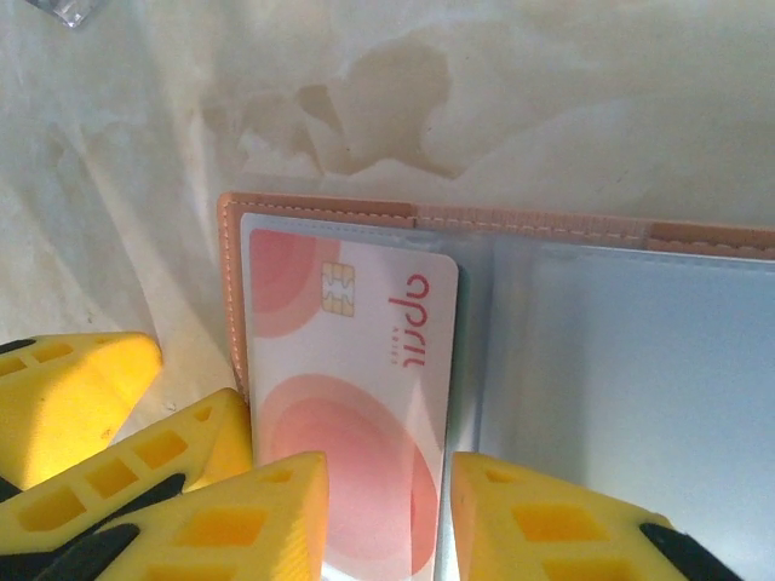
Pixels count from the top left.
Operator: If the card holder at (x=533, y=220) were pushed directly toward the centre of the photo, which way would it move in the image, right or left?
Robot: left
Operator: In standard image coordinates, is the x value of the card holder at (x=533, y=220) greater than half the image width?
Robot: yes
